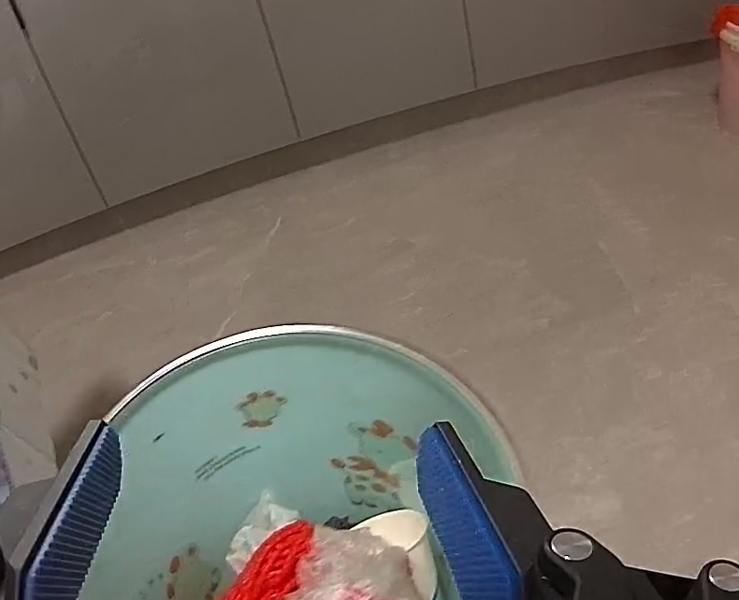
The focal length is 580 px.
How far does the camera sit from point (534, 133) (cm)? Round it. Number only.
Answer:
117
15 cm: is point (401, 530) farther than that from the camera? True or false?
Answer:
true
Give me the depth of point (574, 116). In cm, please. Round it. Number only.
Answer:
120
Please give distance of point (709, 88) from point (574, 116). In cm, please. Round it. Number only.
Answer:
44
Checking: how far is point (549, 83) from my camera right now (cm)? Round it. Number only.
Answer:
124
what is distance of point (709, 88) to the camera
In cm, please. Round it. Number only.
Answer:
122
